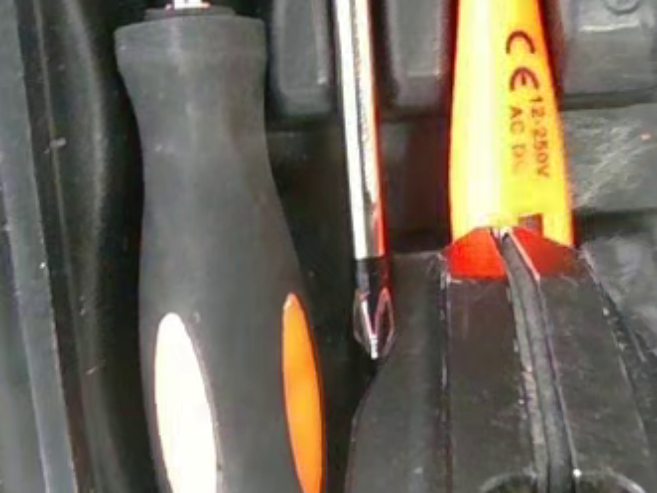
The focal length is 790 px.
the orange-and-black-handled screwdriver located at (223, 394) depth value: 0.11 m
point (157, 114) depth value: 0.10 m
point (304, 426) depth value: 0.11 m
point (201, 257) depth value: 0.10 m
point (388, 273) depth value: 0.11 m
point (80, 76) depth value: 0.10 m
